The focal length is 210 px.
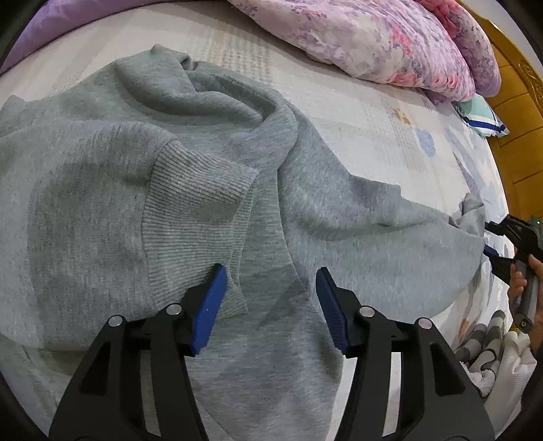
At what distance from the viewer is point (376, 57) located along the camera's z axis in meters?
0.186

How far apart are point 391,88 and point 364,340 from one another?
0.363 m

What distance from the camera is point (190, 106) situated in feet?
0.375

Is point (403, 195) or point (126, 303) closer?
point (126, 303)

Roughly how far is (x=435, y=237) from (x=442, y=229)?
2.7 cm

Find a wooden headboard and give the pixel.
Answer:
(523, 129)

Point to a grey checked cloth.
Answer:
(489, 343)

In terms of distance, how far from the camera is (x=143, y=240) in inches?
3.53

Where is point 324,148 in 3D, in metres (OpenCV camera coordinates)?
(0.041, -0.055, 0.152)

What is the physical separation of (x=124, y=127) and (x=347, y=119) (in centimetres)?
19.7

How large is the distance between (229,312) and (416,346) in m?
0.094

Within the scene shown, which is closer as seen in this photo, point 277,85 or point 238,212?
point 238,212

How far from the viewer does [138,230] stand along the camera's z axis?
0.293ft

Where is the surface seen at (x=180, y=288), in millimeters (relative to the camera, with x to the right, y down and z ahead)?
(-46, 35, 94)

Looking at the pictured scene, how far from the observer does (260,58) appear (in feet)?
0.576

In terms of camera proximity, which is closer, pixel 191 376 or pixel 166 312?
pixel 166 312

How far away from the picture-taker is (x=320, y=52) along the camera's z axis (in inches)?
7.27

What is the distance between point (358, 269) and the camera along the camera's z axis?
14.8cm

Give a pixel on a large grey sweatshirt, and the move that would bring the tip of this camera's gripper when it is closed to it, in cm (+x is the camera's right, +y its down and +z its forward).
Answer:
(204, 176), offset (-3.2, -5.5, -3.5)

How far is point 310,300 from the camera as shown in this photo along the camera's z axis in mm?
123
